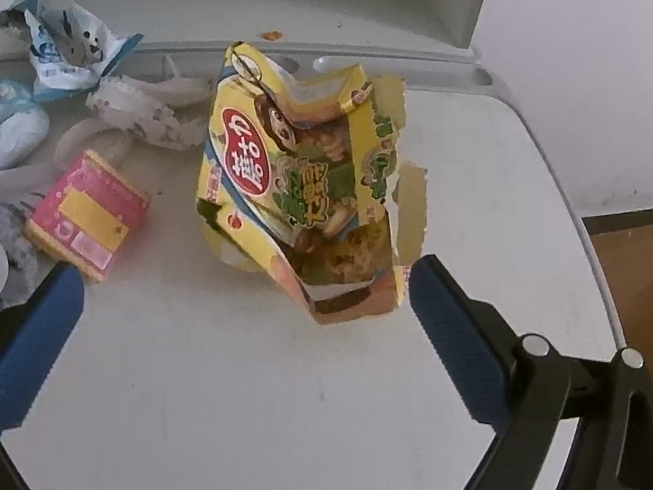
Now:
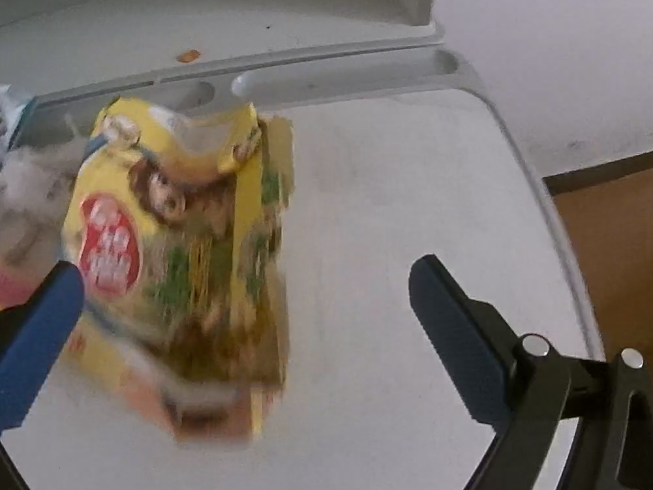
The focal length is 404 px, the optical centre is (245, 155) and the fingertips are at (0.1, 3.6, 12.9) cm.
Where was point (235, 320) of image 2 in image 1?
[363, 219]
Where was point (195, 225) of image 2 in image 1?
[308, 153]
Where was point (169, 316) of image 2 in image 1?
[292, 221]
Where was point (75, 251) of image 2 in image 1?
[220, 147]
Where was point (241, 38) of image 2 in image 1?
[317, 30]
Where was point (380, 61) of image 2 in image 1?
[432, 68]
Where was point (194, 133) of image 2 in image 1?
[297, 88]
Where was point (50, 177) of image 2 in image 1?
[154, 104]
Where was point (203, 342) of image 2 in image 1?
[322, 245]
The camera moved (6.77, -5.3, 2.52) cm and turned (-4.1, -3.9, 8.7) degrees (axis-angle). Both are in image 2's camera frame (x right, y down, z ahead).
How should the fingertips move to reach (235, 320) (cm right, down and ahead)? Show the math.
In image 1: (363, 219)
Lens distortion: small
Corrected for the turn = (363, 219) rotated by (4.1, 3.9, -8.7) degrees = (399, 170)
Shift in x = 399 - 235 = 164 px
Pixels from centre = 399 - 245 = 154 px
Depth = (focal length · move right - pixels from centre · move ahead) / shift = (404 · 6.77 - 154 · 2.52) / 164 = (2735.08 - 388.08) / 164 = 2347 / 164 = 14.3 cm
Right of the camera ≈ -0.4 cm
Down from the camera ≈ 6.2 cm
From the fingertips = (right, down, depth) - fingertips = (-0.4, 6.2, 14.3) - (0.1, 3.6, 12.9) = (-0.5, 2.6, 1.4) cm
Between the fingers? no
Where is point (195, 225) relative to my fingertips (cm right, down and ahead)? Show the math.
In image 1: (308, 153)
Lens distortion: small
Corrected for the turn = (308, 153) rotated by (4.1, 3.9, -8.7) degrees = (333, 112)
Shift in x = 333 - 195 = 138 px
Pixels from centre = 333 - 245 = 88 px
Depth = (focal length · move right - pixels from centre · move ahead) / shift = (404 · 6.77 - 88 · 2.52) / 138 = (2735.08 - 221.76) / 138 = 2513.32 / 138 = 18.2 cm
Right of the camera = (x - centre x) · depth / focal length = (195 - 245) · 18.2 / 404 = -2.3 cm
Down from the camera = (y - centre y) · depth / focal length = (225 - 155) · 18.2 / 404 = 3.2 cm
From the fingertips = (right, down, depth) - fingertips = (-2.3, 3.2, 18.2) - (0.1, 3.6, 12.9) = (-2.4, -0.4, 5.3) cm
Between the fingers? no
